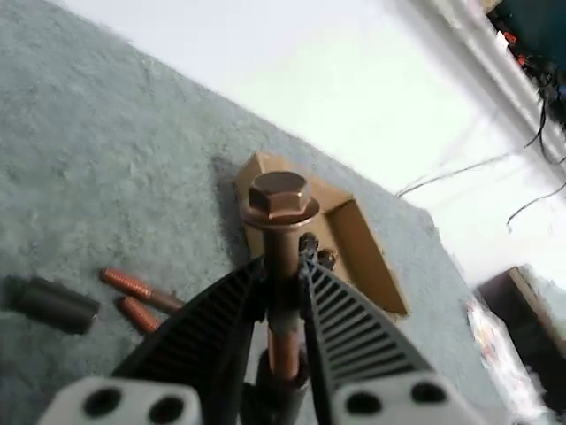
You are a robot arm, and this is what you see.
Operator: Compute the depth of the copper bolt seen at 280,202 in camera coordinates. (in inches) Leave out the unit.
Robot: 4.2
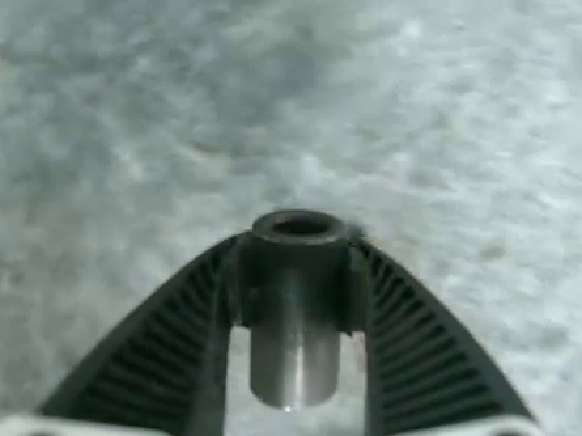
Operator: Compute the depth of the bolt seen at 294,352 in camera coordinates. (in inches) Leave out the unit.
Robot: 4.6
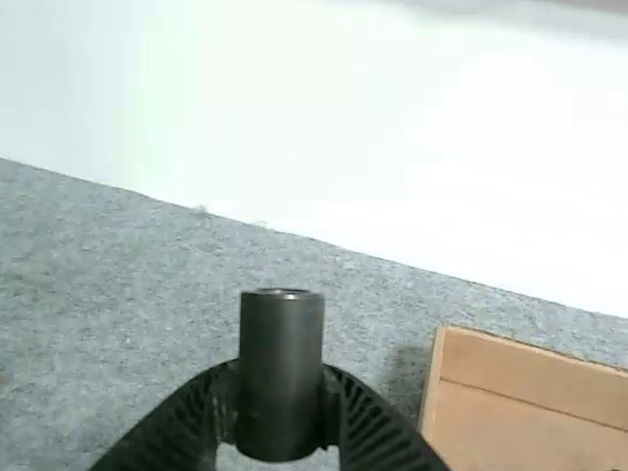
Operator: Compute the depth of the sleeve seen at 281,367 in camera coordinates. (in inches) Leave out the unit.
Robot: 4.5
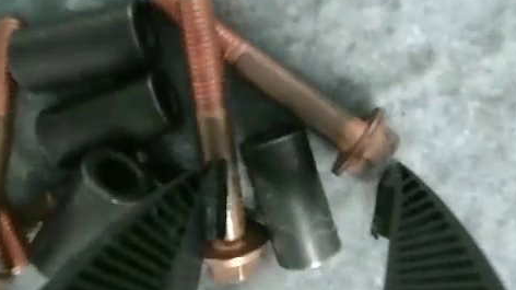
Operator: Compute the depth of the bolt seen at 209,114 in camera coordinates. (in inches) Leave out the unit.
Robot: 5.0
